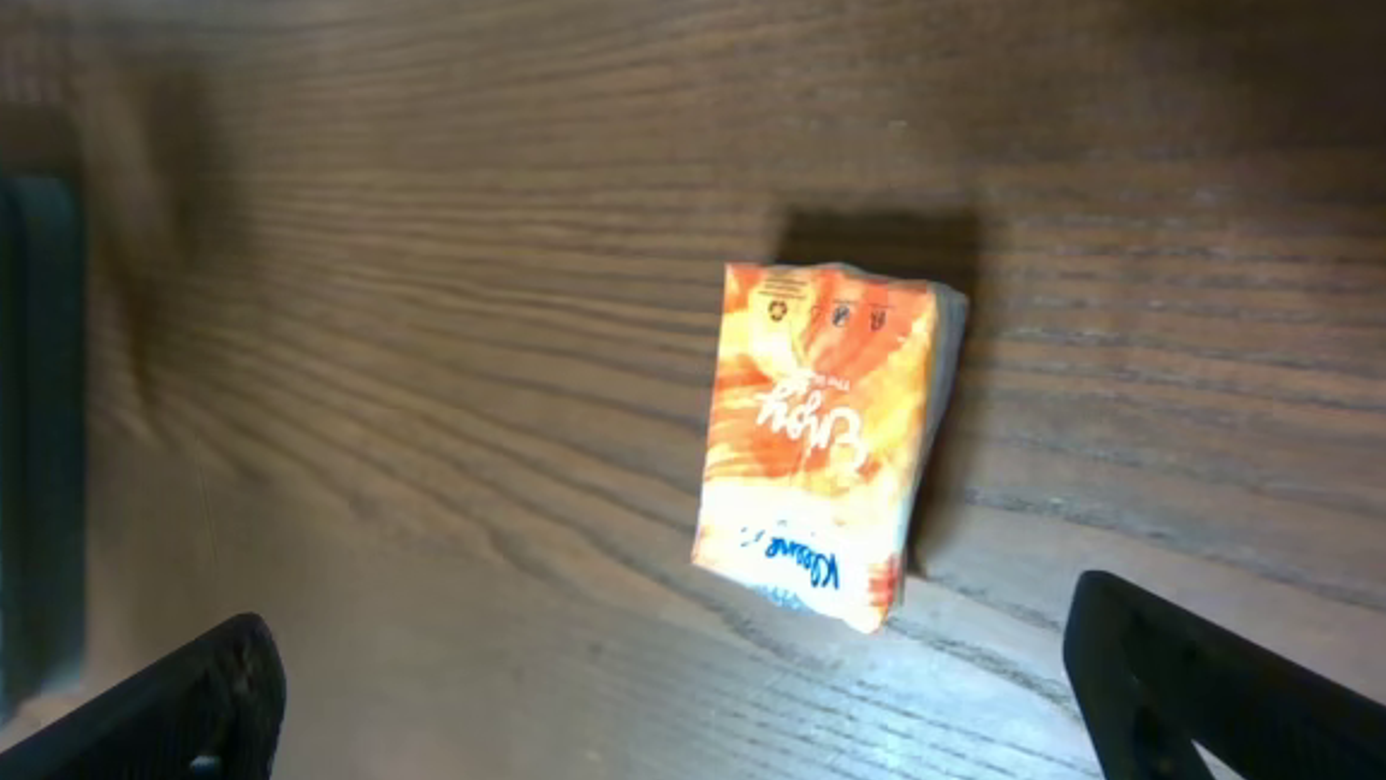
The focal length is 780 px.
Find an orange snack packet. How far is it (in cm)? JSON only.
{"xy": [840, 335], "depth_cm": 16.3}
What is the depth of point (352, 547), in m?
0.32
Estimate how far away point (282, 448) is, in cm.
34.0
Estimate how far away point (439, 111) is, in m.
0.27
